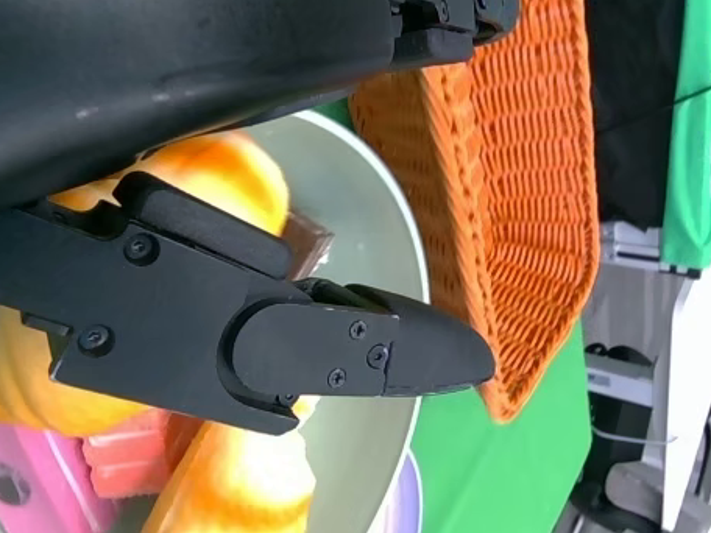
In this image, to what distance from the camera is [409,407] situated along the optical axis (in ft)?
0.905

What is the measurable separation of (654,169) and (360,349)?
0.895 m

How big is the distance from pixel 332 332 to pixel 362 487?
0.185 m

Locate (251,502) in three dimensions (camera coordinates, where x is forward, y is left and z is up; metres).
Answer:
(0.168, 0.027, -0.063)

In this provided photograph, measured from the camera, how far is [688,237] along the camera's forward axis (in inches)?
34.62

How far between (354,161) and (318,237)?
1.54 inches

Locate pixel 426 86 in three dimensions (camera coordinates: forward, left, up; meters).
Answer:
(0.270, -0.032, 0.082)

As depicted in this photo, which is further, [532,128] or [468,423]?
[468,423]

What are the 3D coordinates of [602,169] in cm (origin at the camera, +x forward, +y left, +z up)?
(91.4, -38.6, 15.2)

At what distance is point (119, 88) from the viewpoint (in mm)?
61

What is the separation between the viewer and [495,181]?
46.8 centimetres

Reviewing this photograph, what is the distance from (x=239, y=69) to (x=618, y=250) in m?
1.018

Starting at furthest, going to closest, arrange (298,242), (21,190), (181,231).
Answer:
(298,242), (181,231), (21,190)

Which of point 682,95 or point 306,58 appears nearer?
point 306,58

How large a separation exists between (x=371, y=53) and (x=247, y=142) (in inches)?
3.75

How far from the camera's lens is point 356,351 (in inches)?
4.31

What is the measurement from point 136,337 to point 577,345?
0.693 m

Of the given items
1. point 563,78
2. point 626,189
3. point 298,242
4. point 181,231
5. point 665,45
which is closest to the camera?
point 181,231

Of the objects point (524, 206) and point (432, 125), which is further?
point (524, 206)

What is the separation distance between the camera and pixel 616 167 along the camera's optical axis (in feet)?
2.957

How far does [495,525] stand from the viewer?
59.7 centimetres

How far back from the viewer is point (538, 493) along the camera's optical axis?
0.676 meters

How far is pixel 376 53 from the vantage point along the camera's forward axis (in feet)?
0.287
